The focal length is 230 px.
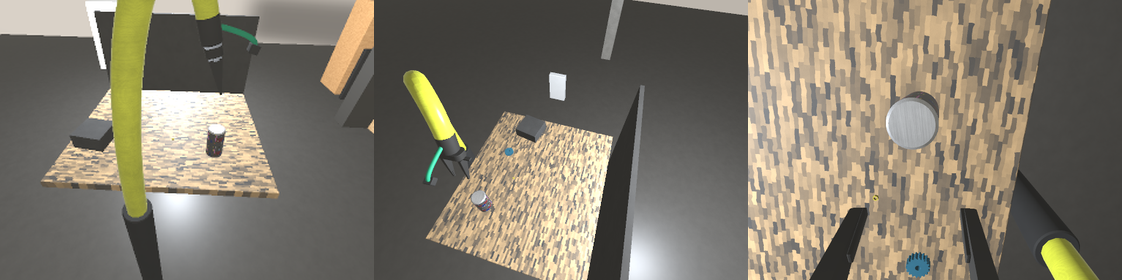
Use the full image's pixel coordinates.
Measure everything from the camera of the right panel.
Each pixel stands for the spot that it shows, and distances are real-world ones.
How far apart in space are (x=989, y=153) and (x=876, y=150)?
0.204m

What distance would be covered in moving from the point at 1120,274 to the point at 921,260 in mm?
1460

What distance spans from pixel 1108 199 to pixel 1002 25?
123.4cm

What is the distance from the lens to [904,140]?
0.290 m

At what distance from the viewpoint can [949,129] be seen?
1.345ft

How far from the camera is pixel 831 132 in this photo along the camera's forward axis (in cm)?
41.5

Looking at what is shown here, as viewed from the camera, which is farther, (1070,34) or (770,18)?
(1070,34)

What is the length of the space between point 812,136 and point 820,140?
0.051 feet

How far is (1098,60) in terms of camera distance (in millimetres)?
1009

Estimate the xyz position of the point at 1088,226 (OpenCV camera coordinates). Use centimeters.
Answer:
(81.6, 46.0, 123.1)

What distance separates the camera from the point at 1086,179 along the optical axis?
3.803 feet

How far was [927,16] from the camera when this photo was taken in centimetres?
36.3

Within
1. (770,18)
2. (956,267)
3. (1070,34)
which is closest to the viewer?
(770,18)

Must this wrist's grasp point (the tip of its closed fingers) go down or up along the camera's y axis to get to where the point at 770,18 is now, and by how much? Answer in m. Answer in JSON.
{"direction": "up", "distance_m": 0.232}

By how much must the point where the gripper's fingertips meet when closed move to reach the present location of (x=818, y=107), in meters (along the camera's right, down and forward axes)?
(-0.191, -0.097, 0.274)

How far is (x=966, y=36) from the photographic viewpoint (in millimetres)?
369

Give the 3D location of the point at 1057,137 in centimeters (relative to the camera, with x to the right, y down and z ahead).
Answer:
(58.5, -1.0, 110.5)

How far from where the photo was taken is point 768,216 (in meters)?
0.464

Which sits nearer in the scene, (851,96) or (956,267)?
(851,96)

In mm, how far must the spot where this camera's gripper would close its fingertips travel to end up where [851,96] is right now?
319

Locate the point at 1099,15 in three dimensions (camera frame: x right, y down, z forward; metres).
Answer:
(0.681, -0.517, 0.962)

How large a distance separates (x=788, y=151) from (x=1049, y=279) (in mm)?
1503

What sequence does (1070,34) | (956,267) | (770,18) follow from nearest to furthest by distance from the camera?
(770,18) → (956,267) → (1070,34)

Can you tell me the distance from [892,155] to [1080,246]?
1331mm

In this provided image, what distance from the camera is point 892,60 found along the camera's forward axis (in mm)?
381

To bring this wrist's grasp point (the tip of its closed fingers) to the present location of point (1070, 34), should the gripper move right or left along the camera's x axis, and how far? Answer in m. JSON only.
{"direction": "right", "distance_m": 0.584}

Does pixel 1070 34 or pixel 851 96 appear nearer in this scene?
pixel 851 96
